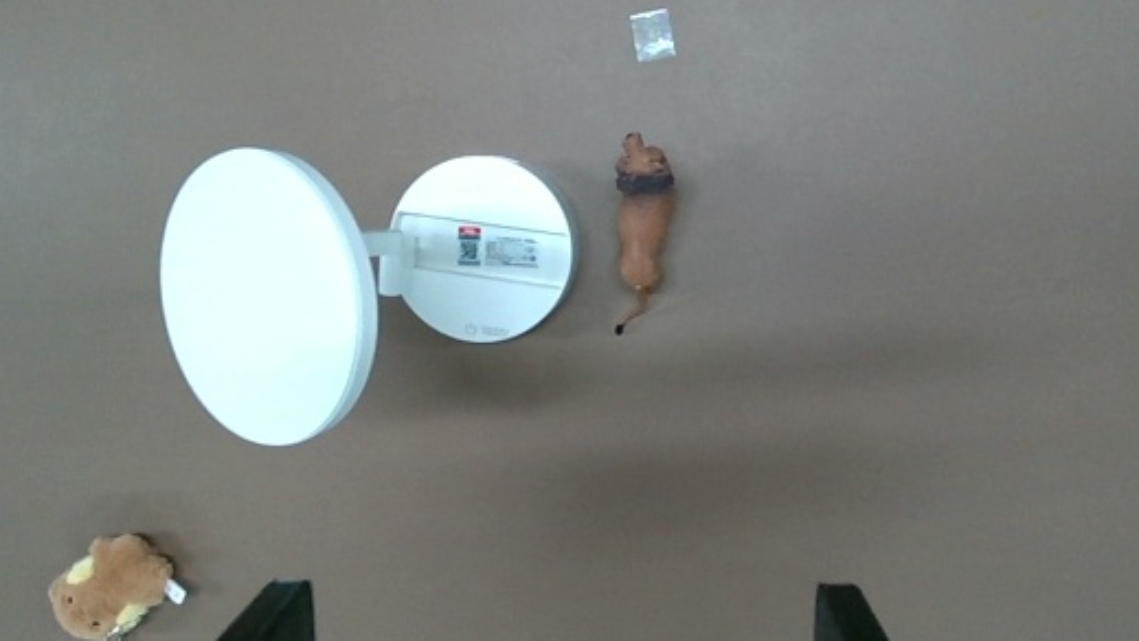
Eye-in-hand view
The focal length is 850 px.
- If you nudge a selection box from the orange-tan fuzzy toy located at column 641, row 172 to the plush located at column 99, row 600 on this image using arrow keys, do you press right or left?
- Left
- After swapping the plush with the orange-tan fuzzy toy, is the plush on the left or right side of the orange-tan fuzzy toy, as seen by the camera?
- Right
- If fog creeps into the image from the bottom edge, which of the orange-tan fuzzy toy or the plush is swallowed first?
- The plush
